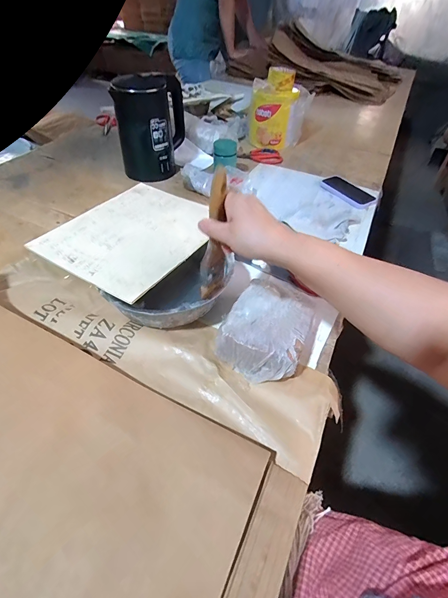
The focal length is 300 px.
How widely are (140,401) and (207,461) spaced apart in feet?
0.364

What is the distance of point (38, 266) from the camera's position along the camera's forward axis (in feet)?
1.873

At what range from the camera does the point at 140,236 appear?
523 millimetres

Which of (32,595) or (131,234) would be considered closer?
(32,595)

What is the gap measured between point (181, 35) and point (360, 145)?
51.90 inches

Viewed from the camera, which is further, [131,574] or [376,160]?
[376,160]

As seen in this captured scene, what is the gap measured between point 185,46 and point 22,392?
2.187m

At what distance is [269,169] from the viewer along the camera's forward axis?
933 mm

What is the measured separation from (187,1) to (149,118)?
1.507 meters

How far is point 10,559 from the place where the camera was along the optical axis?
26.9 cm

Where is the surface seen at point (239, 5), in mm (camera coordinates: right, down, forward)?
(100, -1948, 1994)

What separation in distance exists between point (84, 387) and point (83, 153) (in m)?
0.863

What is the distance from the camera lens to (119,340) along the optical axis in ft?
1.517

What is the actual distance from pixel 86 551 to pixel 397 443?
3.562ft

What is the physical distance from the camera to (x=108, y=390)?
38.6cm

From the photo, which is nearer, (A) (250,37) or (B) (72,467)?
(B) (72,467)

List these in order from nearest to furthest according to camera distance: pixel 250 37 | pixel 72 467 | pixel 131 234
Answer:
pixel 72 467, pixel 131 234, pixel 250 37

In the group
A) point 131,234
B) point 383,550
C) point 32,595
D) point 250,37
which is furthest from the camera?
point 250,37

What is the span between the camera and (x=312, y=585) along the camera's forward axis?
0.368 meters

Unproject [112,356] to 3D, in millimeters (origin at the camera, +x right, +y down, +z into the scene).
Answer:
(-167, 87, 449)

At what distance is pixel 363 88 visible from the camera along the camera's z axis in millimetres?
1698

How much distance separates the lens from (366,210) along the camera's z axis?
790 mm

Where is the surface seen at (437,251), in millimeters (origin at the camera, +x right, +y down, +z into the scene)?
(1386, -308, 1947)
